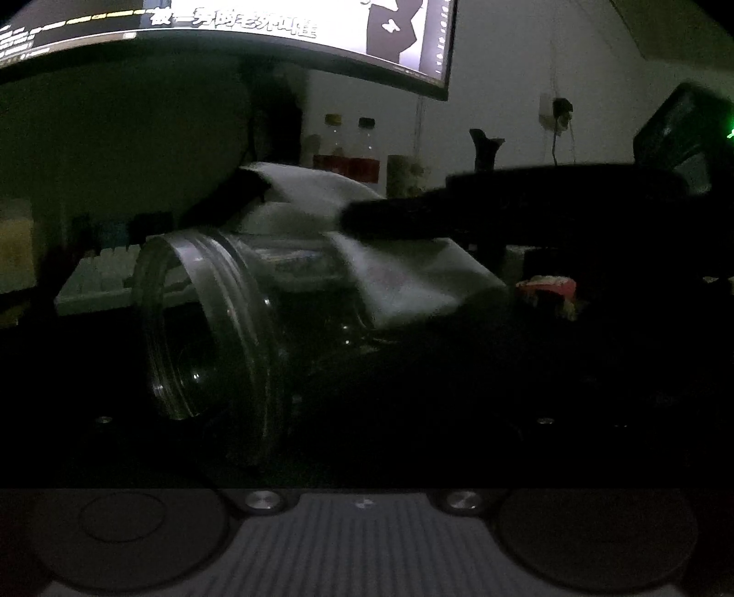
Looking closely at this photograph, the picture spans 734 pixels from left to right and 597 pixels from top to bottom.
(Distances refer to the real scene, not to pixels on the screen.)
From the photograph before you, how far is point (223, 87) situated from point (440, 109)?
0.500 m

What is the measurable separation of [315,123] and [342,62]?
0.269m

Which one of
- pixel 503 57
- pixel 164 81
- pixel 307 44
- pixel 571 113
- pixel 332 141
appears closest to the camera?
pixel 307 44

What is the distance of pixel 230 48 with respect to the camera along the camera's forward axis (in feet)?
0.787

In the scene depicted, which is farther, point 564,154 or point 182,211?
point 564,154

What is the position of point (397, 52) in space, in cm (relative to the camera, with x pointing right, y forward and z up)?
(3.3, 33.6, 34.7)

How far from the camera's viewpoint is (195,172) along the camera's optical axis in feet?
1.557

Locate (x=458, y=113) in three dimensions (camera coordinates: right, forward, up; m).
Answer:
(0.217, 0.727, 0.529)

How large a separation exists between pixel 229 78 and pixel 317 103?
17.6cm

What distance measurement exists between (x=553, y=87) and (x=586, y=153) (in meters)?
0.367

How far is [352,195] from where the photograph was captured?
0.158 meters

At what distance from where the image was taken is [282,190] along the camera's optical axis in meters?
0.151

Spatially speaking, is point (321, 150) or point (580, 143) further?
point (580, 143)

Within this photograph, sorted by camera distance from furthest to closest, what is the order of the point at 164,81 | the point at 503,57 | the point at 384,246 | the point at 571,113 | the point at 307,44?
1. the point at 571,113
2. the point at 503,57
3. the point at 164,81
4. the point at 307,44
5. the point at 384,246

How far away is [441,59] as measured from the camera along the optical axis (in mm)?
374

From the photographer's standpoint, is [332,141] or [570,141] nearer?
[332,141]

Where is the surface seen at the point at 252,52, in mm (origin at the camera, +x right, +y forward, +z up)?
(-121, 254, 278)

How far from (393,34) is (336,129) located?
9.64 inches

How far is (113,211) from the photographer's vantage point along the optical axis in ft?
1.361

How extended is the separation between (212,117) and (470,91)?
2.125 feet

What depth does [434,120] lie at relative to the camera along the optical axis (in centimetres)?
69.6

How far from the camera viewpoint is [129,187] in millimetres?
416

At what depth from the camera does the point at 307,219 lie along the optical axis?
152 millimetres
